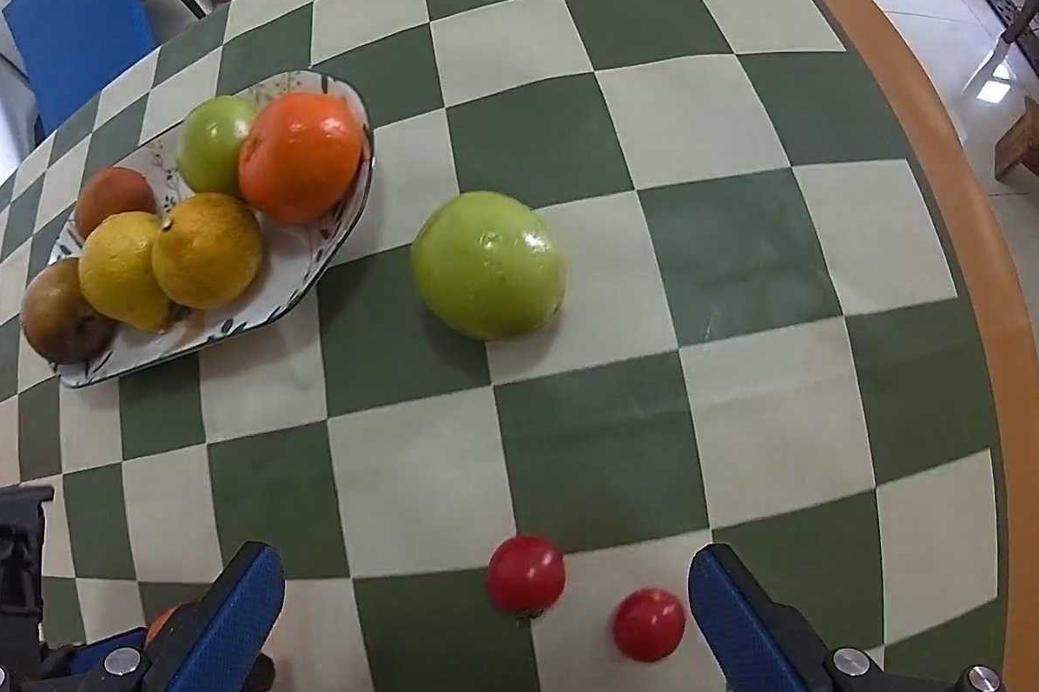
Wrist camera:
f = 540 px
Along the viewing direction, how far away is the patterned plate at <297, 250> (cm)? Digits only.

24.7

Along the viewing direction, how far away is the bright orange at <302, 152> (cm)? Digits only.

20.0

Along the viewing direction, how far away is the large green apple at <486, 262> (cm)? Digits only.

18.8

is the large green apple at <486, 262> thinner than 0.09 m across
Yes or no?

yes

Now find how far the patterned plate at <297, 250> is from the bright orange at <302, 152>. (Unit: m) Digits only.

0.058

